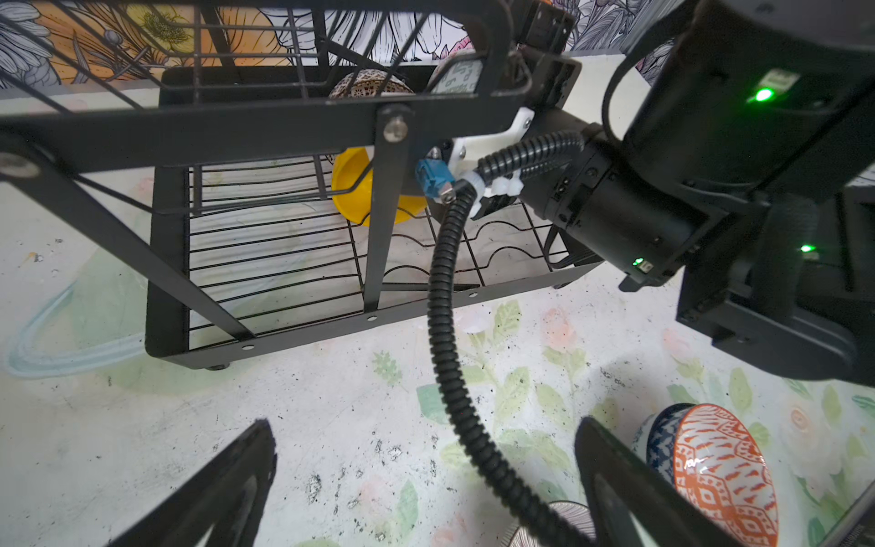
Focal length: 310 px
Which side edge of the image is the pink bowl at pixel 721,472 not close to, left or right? left
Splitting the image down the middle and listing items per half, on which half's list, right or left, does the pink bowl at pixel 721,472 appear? right
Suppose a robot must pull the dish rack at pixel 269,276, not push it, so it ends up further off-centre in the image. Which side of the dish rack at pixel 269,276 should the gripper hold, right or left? left
